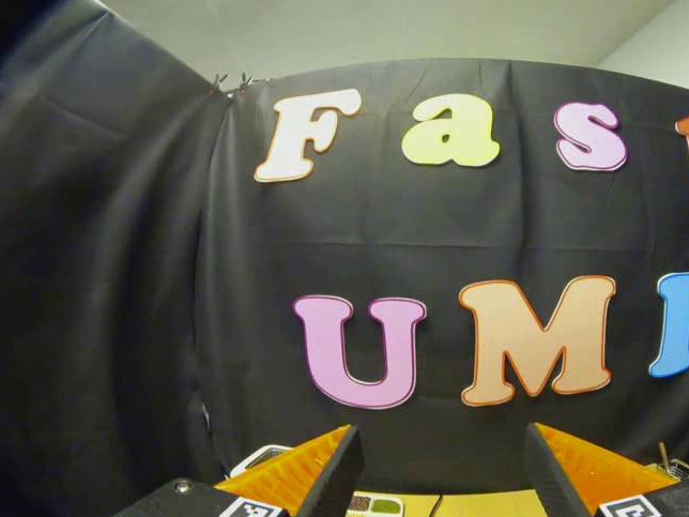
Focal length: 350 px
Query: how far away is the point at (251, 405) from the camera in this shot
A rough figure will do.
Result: Roughly 34in from the viewpoint.
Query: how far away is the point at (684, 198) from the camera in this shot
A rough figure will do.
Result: Roughly 19in from the viewpoint.
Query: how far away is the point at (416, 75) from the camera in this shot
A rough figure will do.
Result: Roughly 31in from the viewpoint.
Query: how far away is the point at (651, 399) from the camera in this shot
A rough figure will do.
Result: Roughly 19in from the viewpoint.
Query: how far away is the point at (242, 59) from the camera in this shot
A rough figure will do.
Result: Roughly 78in from the viewpoint.
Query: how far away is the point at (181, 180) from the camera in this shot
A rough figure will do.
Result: Roughly 35in from the viewpoint.
